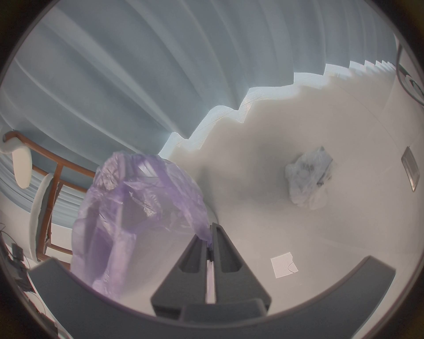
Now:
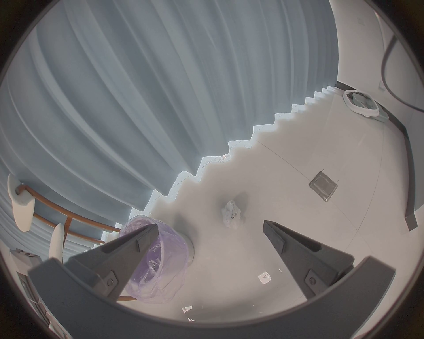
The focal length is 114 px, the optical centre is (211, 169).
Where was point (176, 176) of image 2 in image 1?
[206, 111]
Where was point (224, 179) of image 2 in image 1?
[286, 119]
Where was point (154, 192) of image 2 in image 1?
[173, 136]
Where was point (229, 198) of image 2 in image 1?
[297, 149]
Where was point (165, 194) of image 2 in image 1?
[187, 136]
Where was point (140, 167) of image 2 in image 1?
[146, 81]
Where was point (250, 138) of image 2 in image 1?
[322, 74]
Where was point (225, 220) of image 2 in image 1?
[297, 187]
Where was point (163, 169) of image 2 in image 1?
[186, 95]
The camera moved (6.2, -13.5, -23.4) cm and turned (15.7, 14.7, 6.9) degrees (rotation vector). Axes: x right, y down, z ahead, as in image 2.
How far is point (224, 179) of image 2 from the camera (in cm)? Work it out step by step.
Same point in image 1: (286, 119)
Lens distortion: too large to triangulate
Estimated depth: about 61.1 cm
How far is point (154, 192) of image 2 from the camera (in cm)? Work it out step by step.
Same point in image 1: (173, 136)
Lens distortion: too large to triangulate
Estimated depth: about 69.7 cm
